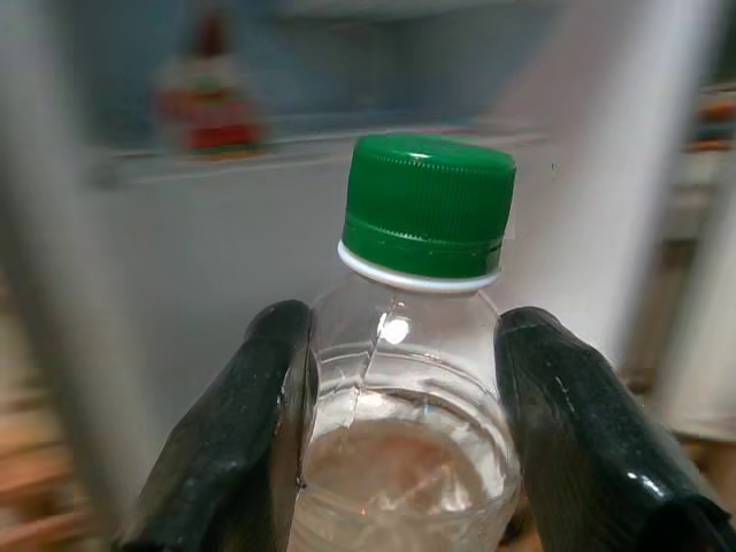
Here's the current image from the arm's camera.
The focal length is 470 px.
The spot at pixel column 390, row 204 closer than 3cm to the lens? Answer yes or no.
No
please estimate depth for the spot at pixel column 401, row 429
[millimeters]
About 97mm
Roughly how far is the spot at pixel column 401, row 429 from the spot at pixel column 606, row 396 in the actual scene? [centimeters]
About 4.5cm
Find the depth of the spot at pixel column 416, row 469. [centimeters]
About 9.7cm
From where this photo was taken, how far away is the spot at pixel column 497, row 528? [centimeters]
About 9.6cm
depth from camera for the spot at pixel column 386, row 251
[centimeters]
About 7.8cm
